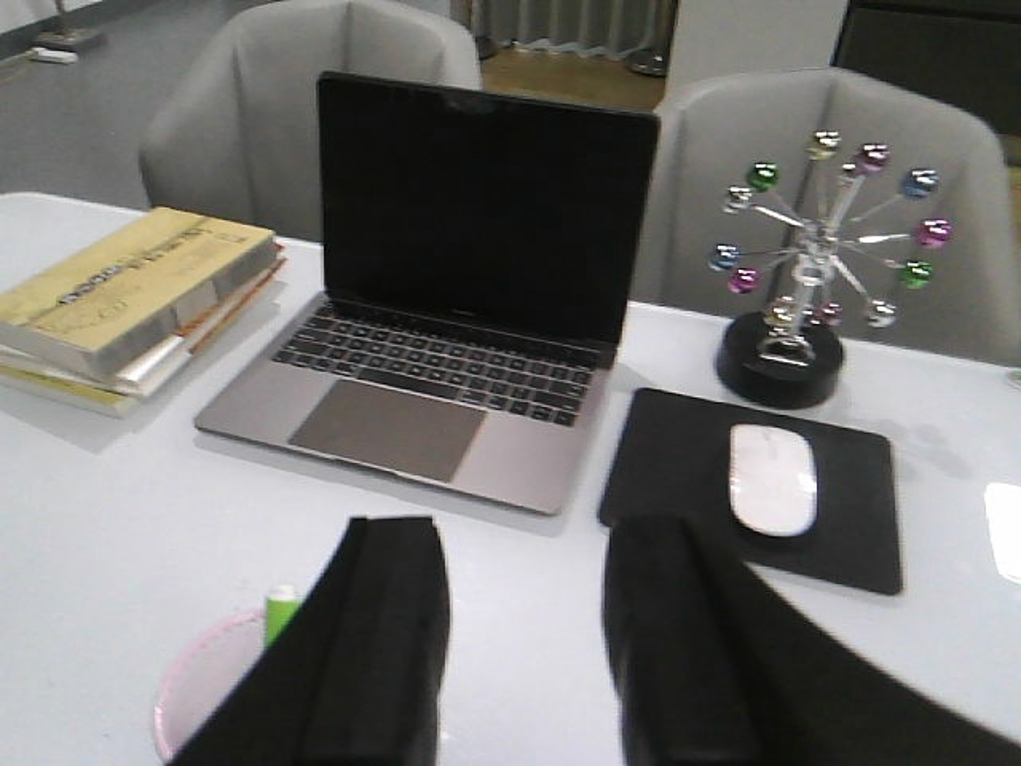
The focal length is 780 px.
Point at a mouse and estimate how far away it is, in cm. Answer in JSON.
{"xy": [774, 487], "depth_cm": 56.4}
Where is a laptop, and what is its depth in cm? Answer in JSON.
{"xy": [449, 363], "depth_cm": 68.9}
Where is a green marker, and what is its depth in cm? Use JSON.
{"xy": [281, 599], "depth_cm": 36.6}
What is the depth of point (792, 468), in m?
0.578
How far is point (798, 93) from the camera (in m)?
0.870
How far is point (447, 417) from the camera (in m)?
0.635
